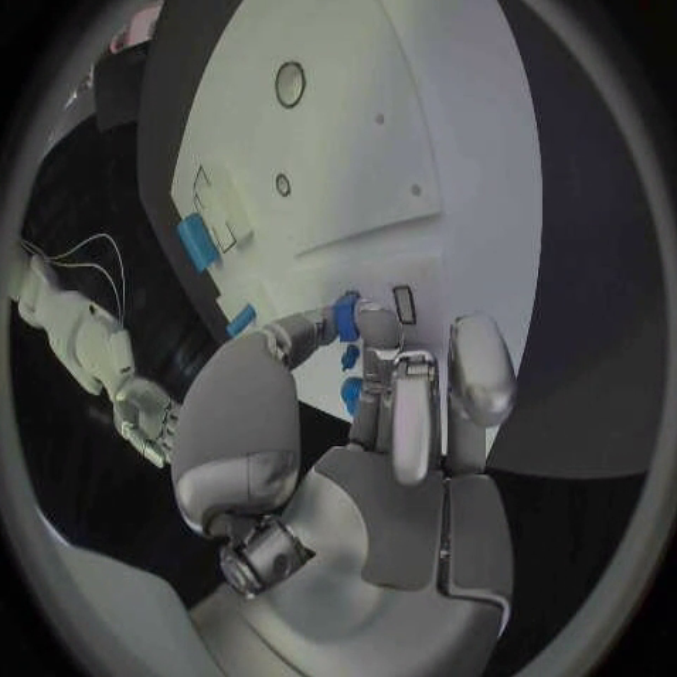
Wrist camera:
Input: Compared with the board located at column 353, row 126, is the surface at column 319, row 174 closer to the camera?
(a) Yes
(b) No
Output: b
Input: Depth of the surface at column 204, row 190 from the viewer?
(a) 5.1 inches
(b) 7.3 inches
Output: a
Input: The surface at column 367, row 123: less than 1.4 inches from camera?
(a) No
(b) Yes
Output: a
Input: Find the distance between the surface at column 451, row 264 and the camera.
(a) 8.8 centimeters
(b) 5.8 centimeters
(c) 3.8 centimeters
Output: a
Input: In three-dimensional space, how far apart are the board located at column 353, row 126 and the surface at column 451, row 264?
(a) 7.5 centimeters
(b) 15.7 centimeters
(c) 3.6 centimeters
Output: a
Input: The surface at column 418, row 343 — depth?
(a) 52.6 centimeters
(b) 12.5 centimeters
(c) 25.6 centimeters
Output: b
